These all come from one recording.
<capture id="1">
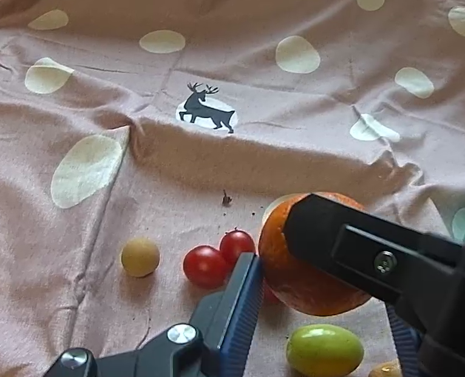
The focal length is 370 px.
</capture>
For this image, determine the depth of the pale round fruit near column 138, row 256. It's about 9.3 inches away.
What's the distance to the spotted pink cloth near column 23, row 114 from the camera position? Approximately 12.7 inches.
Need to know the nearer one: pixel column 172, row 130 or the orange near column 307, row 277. The orange near column 307, row 277 is nearer the lens.
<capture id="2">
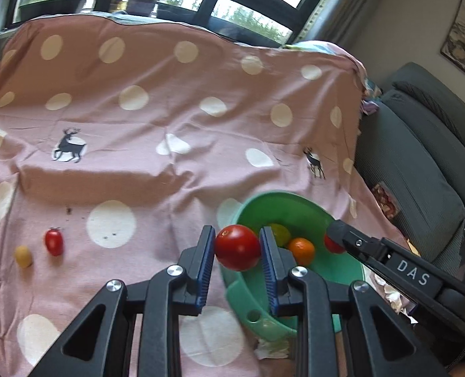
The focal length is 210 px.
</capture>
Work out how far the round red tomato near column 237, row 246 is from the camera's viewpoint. About 4.8 inches from the camera.
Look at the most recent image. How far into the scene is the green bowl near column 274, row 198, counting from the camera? Around 11.1 inches.
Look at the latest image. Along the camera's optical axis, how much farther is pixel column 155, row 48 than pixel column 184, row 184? Around 4.5 inches deeper.
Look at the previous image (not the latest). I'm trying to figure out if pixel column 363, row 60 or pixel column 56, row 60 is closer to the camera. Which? It's pixel column 56, row 60.
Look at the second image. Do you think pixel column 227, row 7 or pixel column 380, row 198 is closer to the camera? Pixel column 380, row 198, by the look of it.
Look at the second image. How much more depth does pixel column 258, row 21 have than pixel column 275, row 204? It's 28.4 inches deeper.
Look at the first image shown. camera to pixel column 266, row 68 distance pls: About 19.0 inches.
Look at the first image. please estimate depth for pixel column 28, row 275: I'd say 8.4 inches.
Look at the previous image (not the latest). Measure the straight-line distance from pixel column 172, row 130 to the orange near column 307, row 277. About 9.3 inches.
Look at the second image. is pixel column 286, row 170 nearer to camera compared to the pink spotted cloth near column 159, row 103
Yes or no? no
